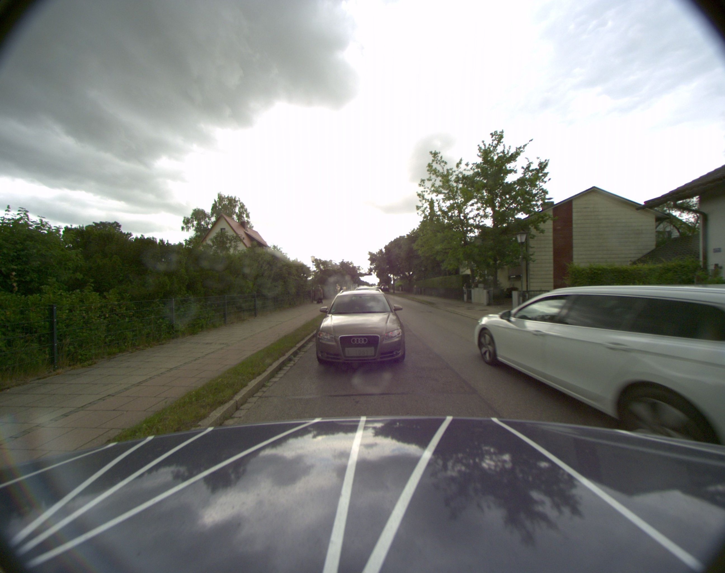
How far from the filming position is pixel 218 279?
9515 mm

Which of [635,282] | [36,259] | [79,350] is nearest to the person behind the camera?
[79,350]

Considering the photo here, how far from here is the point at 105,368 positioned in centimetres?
485

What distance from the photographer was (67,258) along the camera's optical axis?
5.53m

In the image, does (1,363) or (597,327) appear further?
(1,363)

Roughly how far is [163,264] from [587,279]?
706 inches

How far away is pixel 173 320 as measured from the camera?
677 centimetres

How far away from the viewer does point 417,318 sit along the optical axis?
41.3 feet

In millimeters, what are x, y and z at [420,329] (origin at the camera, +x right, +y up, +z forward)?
(2107, -1495, 9499)

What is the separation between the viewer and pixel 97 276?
6.25 meters

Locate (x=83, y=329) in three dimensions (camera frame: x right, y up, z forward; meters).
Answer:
(-5.49, -0.79, 4.99)

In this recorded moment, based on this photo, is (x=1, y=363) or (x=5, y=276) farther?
(x=5, y=276)

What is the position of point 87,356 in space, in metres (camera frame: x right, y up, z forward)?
(-5.09, -1.22, 4.69)

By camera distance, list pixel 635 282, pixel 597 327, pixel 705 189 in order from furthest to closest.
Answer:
pixel 635 282 → pixel 705 189 → pixel 597 327

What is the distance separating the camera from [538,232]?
1974 cm

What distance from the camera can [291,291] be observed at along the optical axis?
1719 cm

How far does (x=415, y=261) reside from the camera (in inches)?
1790

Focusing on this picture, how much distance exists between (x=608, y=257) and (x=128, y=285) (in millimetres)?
28265

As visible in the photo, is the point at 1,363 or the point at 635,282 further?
the point at 635,282

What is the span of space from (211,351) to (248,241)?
1034 inches

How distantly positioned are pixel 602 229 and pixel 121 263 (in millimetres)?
28355

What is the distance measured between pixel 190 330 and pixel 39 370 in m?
3.43

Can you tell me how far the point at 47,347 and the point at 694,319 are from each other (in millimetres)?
7897
